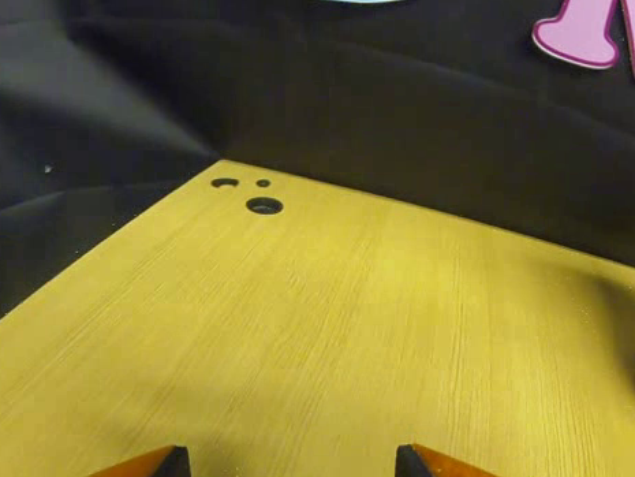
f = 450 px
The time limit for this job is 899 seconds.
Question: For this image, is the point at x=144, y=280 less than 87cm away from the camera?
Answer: Yes

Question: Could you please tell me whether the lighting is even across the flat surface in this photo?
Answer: No, it is uneven, with a brighter middle and a shadow towards the right edge.

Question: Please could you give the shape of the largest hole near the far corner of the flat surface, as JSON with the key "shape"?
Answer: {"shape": "round"}

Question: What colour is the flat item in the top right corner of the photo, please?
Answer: Pink with a darker pink border

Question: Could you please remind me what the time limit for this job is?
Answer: 899 seconds

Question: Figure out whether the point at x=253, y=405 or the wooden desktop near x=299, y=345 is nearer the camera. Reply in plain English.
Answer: In the depth comparison of the wooden desktop near x=299, y=345 and the point at x=253, y=405, the closer one is the point at x=253, y=405.

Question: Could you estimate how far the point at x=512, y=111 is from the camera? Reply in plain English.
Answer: The distance from the camera to the point at x=512, y=111 is 53cm.

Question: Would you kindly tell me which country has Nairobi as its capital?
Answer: Kenya

